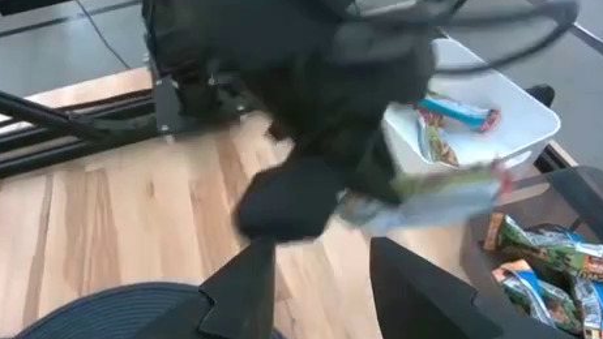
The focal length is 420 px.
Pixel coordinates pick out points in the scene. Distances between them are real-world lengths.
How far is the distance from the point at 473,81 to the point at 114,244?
1.557 ft

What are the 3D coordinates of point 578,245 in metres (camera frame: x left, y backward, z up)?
(-0.242, -0.376, -0.067)

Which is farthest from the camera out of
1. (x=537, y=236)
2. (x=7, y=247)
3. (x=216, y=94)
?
(x=216, y=94)

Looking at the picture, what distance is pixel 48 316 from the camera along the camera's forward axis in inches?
16.63

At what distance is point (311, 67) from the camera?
227mm

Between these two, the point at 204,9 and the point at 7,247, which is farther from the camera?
the point at 7,247

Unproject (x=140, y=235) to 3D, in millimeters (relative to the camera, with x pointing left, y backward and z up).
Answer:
(189, -486, -77)

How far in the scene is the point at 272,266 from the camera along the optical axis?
9.0cm

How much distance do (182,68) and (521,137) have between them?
1.367ft

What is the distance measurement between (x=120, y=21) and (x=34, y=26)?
0.57 meters

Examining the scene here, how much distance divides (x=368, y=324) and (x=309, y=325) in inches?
2.19

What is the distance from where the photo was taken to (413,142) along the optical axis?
53.8 centimetres

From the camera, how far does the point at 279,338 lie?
0.40 metres

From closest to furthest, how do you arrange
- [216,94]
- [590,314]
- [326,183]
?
[326,183] < [590,314] < [216,94]

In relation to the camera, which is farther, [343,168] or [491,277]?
[491,277]

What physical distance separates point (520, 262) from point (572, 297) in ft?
0.17

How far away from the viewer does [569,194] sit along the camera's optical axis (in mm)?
421

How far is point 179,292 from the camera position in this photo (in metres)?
0.43

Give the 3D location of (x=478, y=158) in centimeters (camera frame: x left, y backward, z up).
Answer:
(-21.2, -51.7, 1.3)

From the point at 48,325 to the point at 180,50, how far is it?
329 millimetres

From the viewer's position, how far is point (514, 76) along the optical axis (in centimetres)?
192.8

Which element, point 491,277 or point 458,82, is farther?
point 458,82

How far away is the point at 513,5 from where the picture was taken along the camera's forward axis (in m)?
2.26
